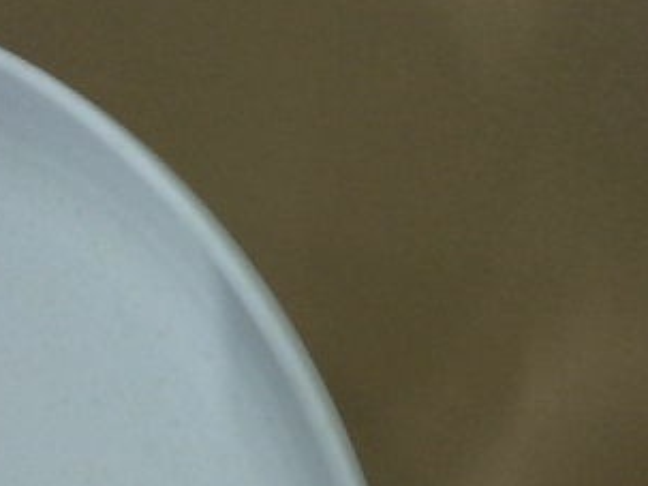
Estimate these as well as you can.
Q1. Which of these is closer to the viewer: the surface at 522,262 or the surface at 229,339?
A1. surface at 229,339

Q2. What distance is the surface at 197,313 from the camera at (centimeters)? Digits only.
A2. 17.4

Q3. Please verify whether the lens is less than 37 centimeters from the surface at 529,163. (Y/N)
A3. Y

Q4. So how far is the surface at 529,163 from the surface at 426,373 (centimeters)? Digits only.
A4. 6.2

Q5. Say which is nearer to the lens: the surface at 75,356 or the surface at 426,373.
A5. surface at 75,356

